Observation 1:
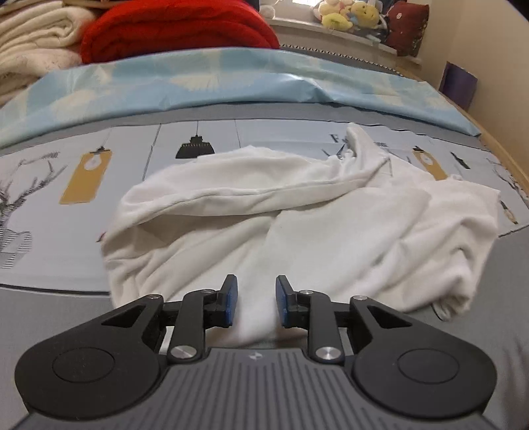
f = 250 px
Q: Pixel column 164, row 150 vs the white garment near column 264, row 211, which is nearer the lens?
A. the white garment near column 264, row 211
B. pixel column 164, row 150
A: A. the white garment near column 264, row 211
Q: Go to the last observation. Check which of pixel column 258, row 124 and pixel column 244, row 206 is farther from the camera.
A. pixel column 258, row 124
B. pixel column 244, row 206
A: A. pixel column 258, row 124
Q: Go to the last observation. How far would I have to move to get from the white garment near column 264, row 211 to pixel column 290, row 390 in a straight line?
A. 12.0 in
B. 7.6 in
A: B. 7.6 in
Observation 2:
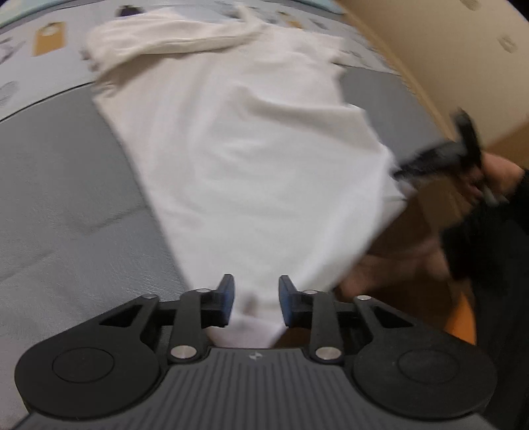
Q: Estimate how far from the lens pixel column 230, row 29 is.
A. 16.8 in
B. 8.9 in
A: A. 16.8 in
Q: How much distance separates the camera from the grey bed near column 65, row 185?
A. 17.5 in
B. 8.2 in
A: B. 8.2 in
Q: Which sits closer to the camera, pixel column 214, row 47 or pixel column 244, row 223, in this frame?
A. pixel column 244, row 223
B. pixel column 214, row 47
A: A. pixel column 244, row 223
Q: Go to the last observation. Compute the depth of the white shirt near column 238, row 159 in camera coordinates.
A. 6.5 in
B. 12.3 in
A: B. 12.3 in
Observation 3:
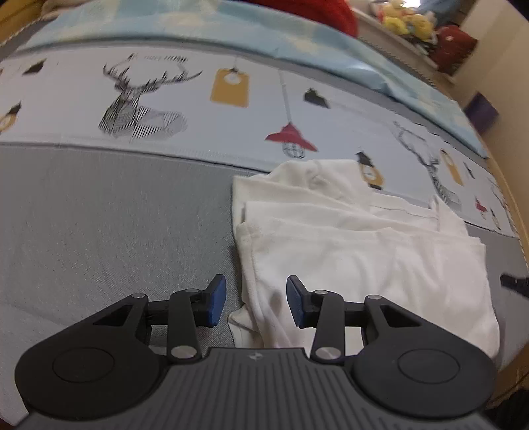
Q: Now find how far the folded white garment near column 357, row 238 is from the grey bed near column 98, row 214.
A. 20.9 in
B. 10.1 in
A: B. 10.1 in
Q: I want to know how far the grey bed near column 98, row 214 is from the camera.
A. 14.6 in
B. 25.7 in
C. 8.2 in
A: C. 8.2 in
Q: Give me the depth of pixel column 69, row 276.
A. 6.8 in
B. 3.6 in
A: A. 6.8 in
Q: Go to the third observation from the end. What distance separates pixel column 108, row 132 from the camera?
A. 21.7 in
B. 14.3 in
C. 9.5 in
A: B. 14.3 in
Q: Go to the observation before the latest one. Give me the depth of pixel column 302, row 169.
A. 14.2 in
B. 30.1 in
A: A. 14.2 in
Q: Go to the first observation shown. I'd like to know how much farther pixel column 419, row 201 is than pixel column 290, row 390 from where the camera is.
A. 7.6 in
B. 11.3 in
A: A. 7.6 in
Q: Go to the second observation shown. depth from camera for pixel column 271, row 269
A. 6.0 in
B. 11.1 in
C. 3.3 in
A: B. 11.1 in
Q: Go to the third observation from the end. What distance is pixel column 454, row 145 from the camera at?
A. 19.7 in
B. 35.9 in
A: A. 19.7 in
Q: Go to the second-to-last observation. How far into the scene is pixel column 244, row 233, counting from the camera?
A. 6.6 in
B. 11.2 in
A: B. 11.2 in
